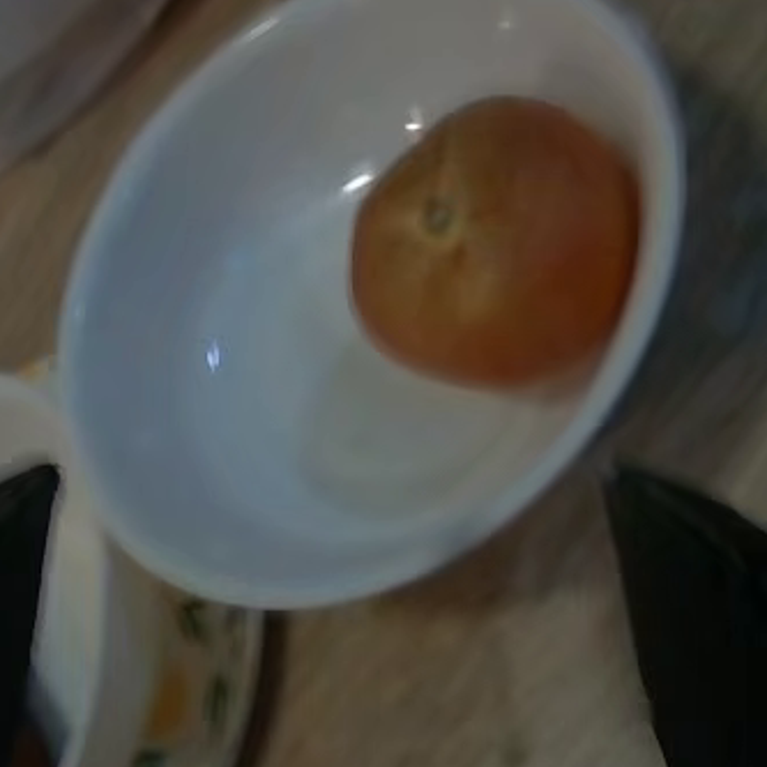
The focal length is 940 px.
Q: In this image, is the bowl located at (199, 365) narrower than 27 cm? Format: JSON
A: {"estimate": true}
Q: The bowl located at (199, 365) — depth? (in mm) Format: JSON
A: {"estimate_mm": 257}
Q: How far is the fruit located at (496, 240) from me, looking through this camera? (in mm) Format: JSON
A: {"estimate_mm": 180}
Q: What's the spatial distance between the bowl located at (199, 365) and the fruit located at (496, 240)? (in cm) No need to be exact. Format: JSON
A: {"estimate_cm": 10}
